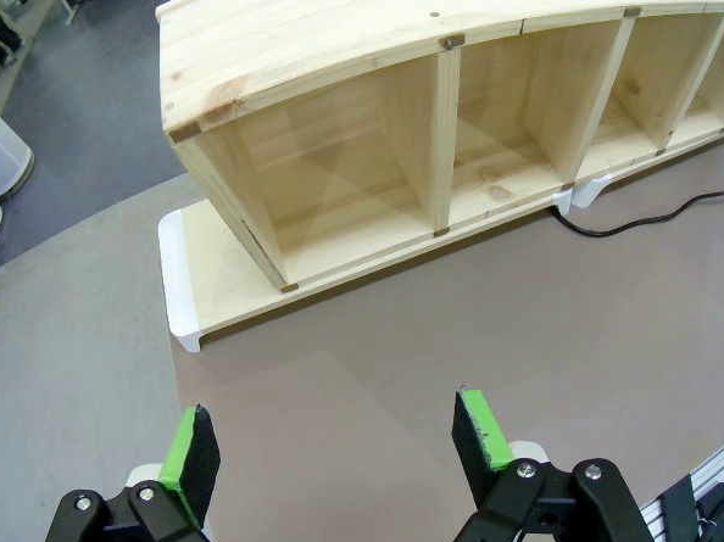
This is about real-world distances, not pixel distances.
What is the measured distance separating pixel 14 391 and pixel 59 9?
2.956 m

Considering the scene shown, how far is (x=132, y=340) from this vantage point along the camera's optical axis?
1020mm

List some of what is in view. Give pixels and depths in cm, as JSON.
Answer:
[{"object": "brown bench", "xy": [479, 347], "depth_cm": 51.7}, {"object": "wooden shelf", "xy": [368, 126], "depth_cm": 58.5}]

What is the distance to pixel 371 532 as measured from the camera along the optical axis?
0.440 meters

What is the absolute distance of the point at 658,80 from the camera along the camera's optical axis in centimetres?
47.8

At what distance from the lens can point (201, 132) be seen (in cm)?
29.5

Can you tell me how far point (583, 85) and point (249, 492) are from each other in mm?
598

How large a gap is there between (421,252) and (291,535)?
0.373m

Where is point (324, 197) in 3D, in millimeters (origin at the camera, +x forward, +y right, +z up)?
(555, -47, 93)

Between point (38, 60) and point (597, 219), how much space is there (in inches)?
116.72

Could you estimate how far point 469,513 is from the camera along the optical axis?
43.7 cm

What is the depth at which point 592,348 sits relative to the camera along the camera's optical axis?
49.4 centimetres

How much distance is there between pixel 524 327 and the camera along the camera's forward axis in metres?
0.520

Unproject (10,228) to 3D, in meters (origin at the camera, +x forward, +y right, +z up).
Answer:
(1.326, -1.365, 0.174)

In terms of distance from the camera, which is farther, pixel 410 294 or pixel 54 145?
pixel 54 145

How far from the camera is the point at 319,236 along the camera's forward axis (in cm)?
53.2

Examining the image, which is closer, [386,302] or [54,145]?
[386,302]

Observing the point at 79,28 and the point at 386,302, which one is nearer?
the point at 386,302
